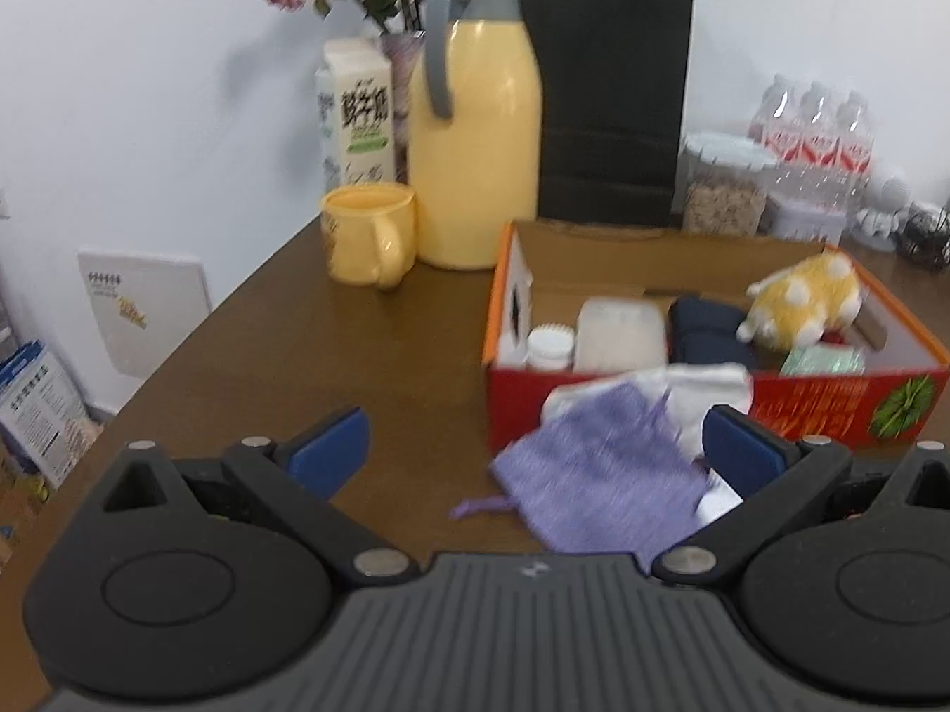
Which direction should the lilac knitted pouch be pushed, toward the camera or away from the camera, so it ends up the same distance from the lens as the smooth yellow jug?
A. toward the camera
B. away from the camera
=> B
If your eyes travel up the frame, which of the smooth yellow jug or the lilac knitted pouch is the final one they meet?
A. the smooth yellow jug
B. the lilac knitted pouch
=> A
